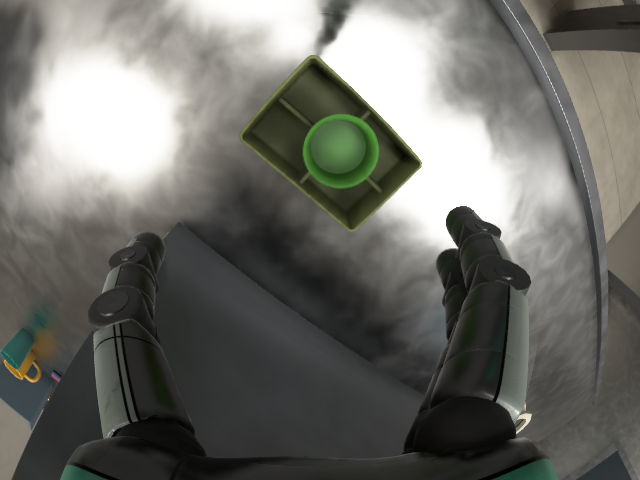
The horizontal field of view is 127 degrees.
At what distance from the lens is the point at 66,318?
0.359 meters

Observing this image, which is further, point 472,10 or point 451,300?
point 472,10

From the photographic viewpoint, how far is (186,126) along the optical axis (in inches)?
9.60

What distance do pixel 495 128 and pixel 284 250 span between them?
0.269 metres

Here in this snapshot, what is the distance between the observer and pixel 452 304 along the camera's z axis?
3.95 inches

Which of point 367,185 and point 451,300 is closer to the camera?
point 451,300

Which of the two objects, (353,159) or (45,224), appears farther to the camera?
(45,224)

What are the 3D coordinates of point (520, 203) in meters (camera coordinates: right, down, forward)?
(0.249, -0.045, 0.297)

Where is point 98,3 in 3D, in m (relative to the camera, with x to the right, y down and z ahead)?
(-0.234, -0.250, 0.165)

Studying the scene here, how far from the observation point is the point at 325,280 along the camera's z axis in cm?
33.3

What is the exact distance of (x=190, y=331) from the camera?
0.209 meters

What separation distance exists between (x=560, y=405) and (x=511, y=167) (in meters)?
1.044

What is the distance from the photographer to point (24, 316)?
1.187 ft

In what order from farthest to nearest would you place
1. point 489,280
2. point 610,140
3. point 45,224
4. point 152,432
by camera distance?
1. point 610,140
2. point 45,224
3. point 489,280
4. point 152,432

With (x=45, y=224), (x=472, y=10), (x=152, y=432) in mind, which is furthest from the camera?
(x=45, y=224)

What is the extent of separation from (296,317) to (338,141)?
0.222 metres

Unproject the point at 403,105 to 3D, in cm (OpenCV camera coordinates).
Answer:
(7.9, -12.7, 24.5)

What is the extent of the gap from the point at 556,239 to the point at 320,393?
0.387 metres

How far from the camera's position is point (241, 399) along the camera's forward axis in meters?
0.199

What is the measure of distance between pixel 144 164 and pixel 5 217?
0.326 m

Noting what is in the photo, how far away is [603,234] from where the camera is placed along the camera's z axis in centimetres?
30.4

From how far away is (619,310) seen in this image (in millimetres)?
1267

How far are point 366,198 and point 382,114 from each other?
83mm
